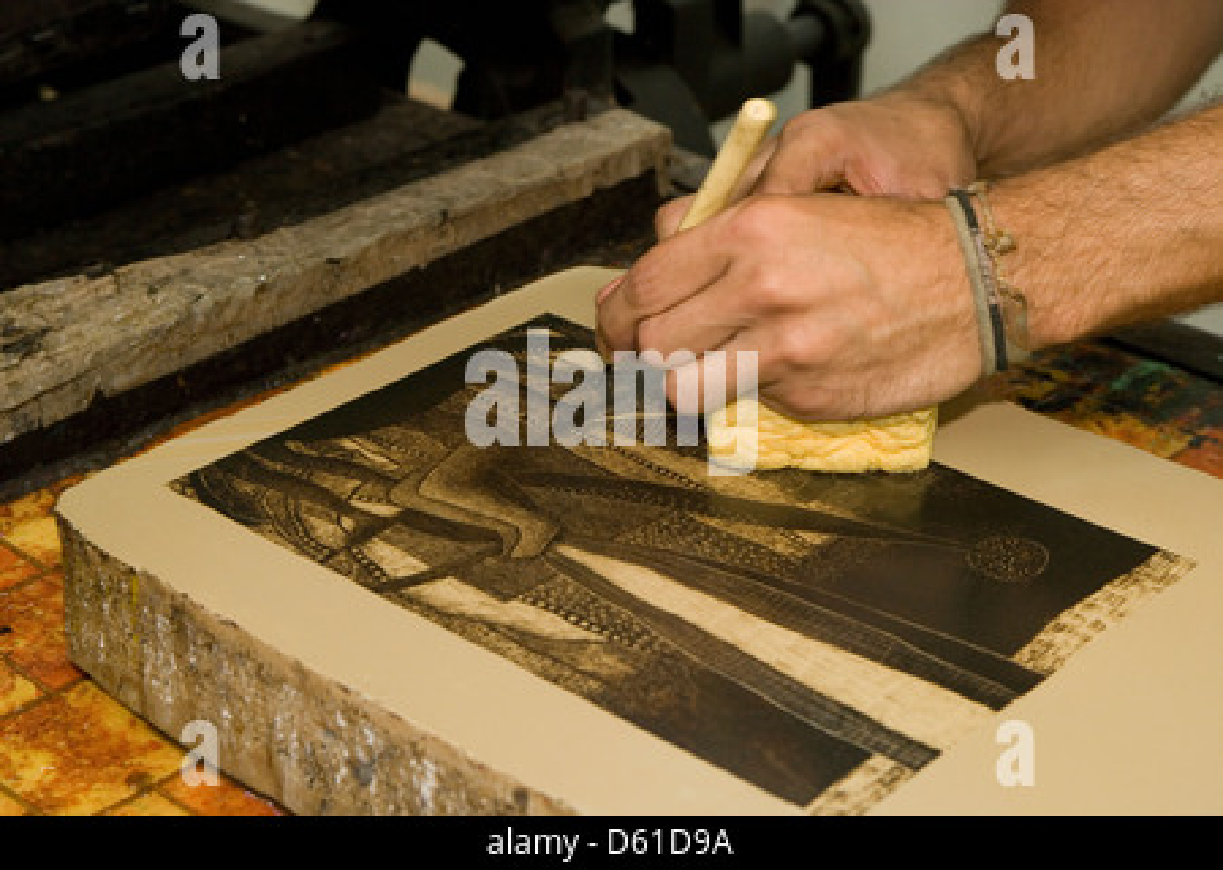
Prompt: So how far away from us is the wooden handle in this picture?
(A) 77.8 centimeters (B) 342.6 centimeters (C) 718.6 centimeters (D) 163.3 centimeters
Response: A

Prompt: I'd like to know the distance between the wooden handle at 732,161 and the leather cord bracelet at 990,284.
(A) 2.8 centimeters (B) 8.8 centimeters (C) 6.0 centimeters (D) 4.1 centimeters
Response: B

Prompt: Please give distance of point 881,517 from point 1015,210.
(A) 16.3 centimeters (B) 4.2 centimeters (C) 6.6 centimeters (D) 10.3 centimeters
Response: D

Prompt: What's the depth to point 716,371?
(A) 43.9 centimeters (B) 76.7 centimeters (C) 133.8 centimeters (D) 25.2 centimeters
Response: B

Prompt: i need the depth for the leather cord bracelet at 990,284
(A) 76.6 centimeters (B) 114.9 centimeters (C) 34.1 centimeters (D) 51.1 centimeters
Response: A

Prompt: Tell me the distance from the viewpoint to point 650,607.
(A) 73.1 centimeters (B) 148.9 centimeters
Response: A

